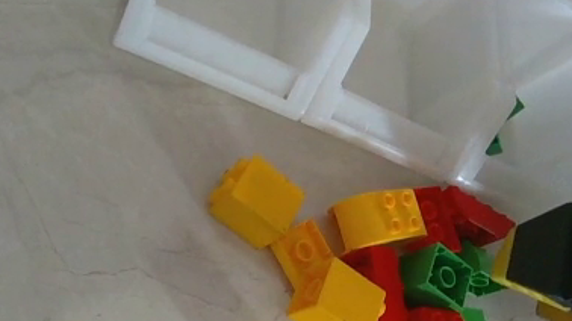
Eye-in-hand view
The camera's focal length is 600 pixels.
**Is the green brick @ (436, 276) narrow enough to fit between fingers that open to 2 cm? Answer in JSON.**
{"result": false}

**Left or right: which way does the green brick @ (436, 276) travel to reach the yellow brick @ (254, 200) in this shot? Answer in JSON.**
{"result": "left"}

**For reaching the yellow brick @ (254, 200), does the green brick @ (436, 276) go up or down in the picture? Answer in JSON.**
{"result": "up"}

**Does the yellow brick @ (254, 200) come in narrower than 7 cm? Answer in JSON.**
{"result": true}

